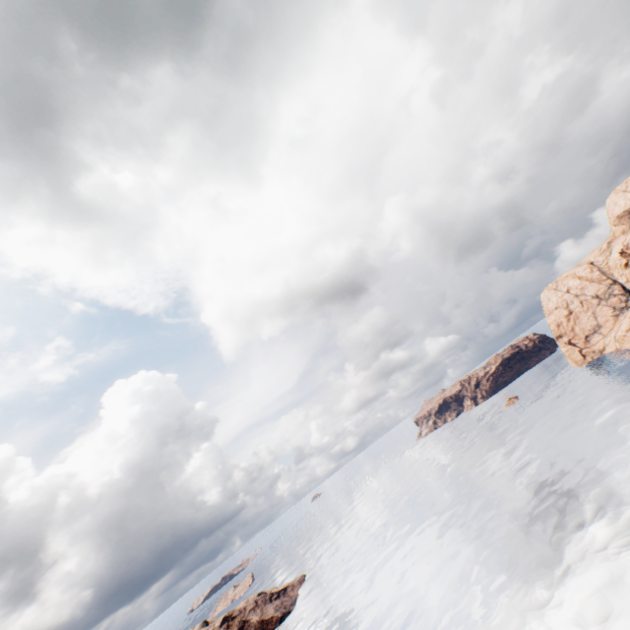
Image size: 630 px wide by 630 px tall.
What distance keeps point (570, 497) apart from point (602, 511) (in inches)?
308

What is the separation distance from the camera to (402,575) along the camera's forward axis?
6625 centimetres

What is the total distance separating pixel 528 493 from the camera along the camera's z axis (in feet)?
201

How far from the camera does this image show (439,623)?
152 ft

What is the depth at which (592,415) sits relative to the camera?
7175 cm

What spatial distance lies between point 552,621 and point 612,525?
603 inches

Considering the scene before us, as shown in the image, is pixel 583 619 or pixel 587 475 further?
pixel 587 475

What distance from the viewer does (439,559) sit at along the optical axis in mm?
61781

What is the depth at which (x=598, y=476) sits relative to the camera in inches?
2029

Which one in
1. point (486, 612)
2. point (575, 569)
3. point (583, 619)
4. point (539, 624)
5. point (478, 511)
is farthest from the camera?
point (478, 511)

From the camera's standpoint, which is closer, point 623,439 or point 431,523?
point 623,439

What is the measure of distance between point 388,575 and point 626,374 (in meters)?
75.8

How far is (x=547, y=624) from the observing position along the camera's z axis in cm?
3503

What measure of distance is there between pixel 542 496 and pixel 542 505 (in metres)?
2.79

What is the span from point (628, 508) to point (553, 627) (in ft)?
62.7

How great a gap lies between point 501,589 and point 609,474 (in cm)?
2509

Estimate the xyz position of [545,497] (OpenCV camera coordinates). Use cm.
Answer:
(4115, 3255, 5616)

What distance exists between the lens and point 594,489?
162 feet

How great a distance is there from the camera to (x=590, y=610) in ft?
109

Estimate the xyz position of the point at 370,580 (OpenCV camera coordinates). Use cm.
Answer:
(1309, 6243, 7412)

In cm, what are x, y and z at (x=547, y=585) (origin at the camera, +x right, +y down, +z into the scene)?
(2924, 3394, 3956)

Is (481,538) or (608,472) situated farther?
(481,538)

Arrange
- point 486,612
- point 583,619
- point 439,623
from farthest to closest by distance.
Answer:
point 439,623 > point 486,612 > point 583,619
